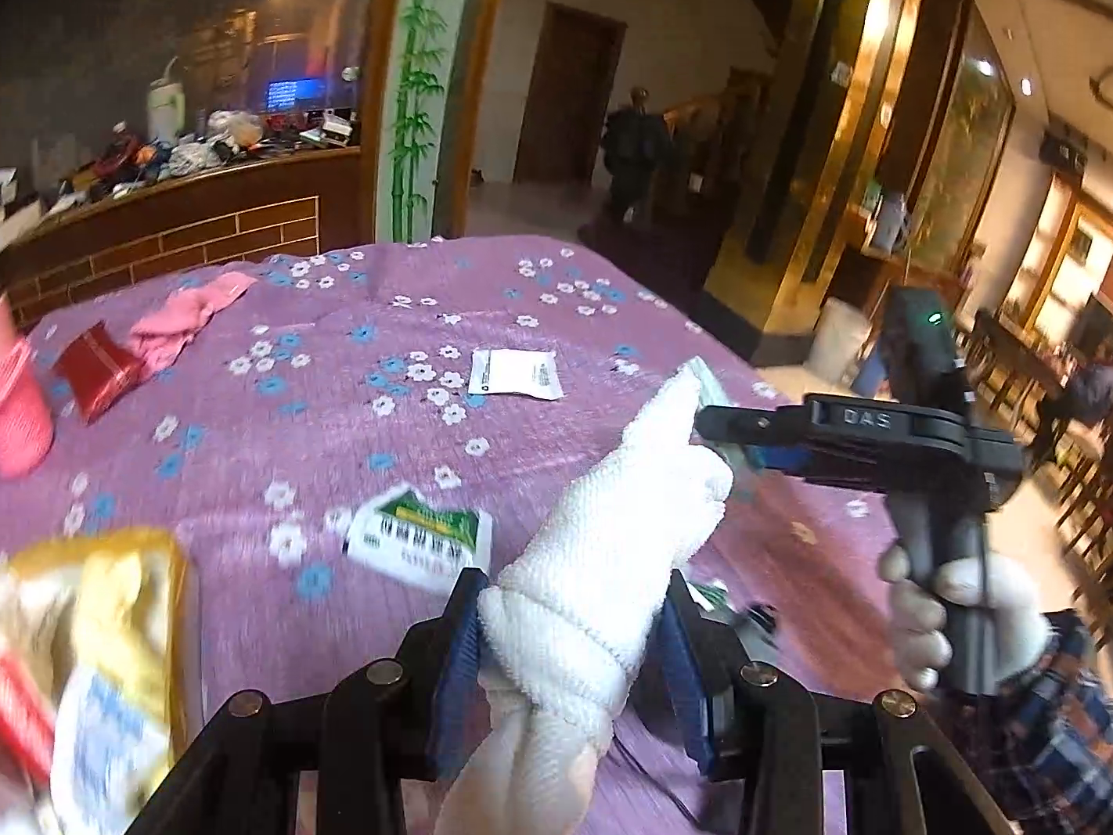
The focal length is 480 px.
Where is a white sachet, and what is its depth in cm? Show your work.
Location: (518, 374)
Opposite edges: (471, 369), (558, 376)
Apparent span = sqrt((558 - 471)**2 + (376 - 369)**2) = 87 px
Real span ~ 7.6 cm
Depth = focal length * real span / apparent span = 480 * 7.6 / 87 = 41.9 cm
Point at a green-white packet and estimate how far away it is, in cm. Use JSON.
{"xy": [420, 534], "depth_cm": 25.6}
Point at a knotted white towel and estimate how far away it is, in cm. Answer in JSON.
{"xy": [608, 542], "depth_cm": 10.3}
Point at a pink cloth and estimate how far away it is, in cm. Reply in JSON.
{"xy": [185, 315], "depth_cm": 35.1}
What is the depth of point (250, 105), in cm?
72.5
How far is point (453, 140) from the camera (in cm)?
103.7
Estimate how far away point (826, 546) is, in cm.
32.6
